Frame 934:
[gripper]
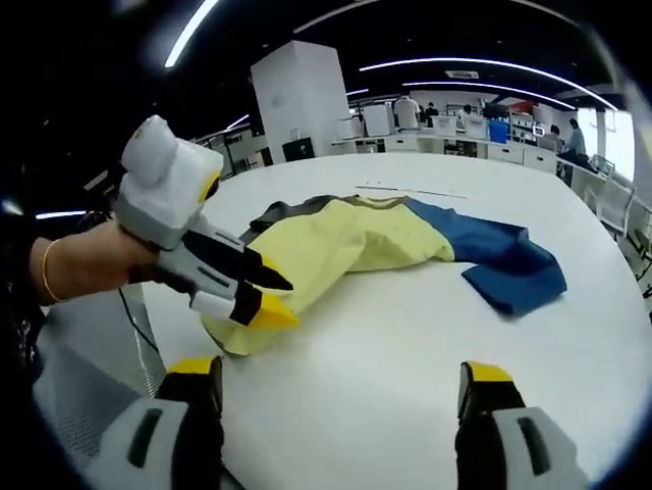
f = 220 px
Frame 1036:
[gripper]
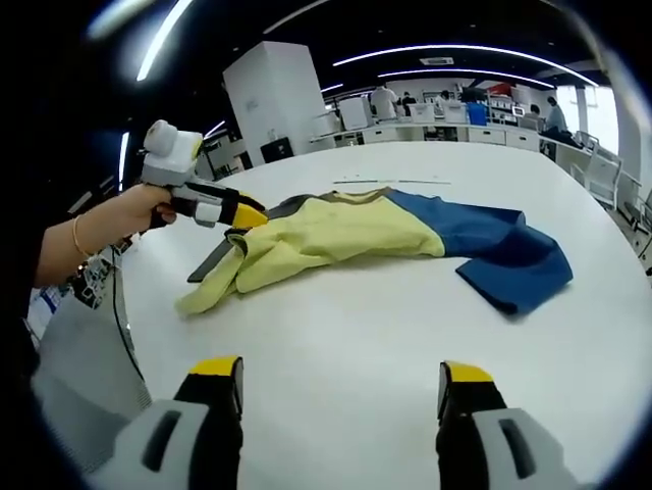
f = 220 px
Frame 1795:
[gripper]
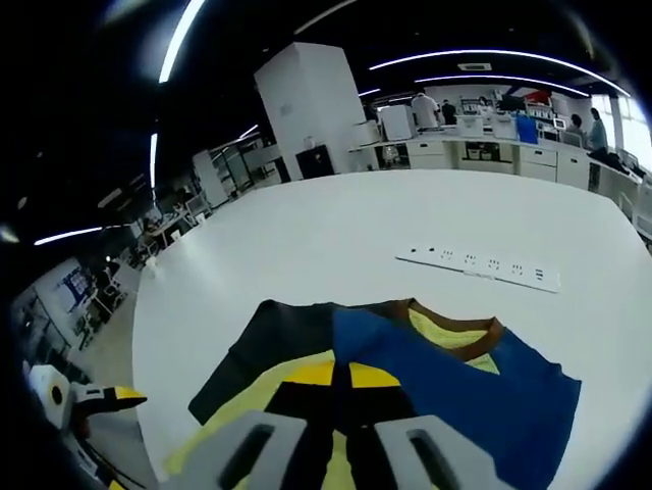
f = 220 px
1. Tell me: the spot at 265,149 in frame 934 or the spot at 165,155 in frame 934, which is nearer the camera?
the spot at 165,155 in frame 934
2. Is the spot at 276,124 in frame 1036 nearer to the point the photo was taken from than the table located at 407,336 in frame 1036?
no
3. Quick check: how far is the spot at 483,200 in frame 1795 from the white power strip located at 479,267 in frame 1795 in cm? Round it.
approximately 28 centimetres
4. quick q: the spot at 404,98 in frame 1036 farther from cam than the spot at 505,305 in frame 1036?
yes
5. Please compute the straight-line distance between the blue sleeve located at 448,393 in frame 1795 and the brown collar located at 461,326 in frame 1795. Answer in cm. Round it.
approximately 9 centimetres
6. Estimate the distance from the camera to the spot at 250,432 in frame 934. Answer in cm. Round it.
approximately 12 centimetres
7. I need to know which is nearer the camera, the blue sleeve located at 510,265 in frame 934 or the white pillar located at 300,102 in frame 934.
the blue sleeve
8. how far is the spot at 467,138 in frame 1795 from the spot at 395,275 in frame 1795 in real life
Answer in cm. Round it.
approximately 201 centimetres
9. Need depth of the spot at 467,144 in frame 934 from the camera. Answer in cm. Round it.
approximately 345 centimetres
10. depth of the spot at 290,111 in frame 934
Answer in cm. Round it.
approximately 242 centimetres
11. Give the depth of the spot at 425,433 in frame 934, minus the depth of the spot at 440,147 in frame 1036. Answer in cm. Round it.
-57 centimetres
